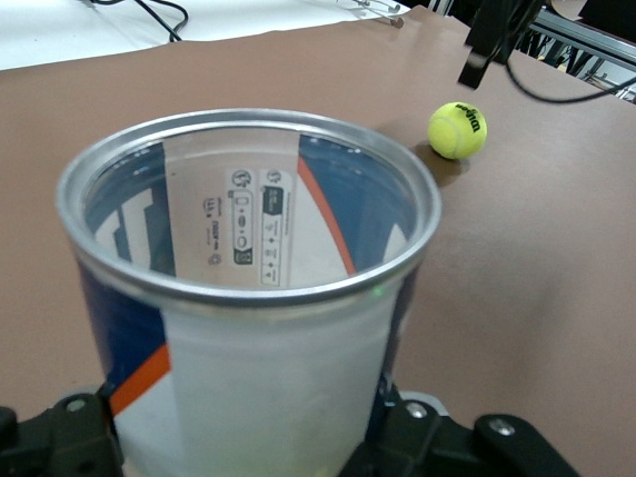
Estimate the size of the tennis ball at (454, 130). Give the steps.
Actual span ≈ 6.4 cm
Opposite edges: (428, 130), (486, 130)
Span in pixels = 486 − 428 = 58 px
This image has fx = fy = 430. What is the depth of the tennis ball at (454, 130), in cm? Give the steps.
Depth = focal length × actual span / span in pixels = 430 × 6.4 / 58 = 47.4 cm
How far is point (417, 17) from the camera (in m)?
0.978
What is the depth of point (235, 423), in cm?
9.6
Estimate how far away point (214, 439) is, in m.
0.099
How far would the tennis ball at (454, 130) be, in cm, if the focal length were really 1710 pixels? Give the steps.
Depth = focal length × actual span / span in pixels = 1710 × 6.4 / 58 = 188.7 cm
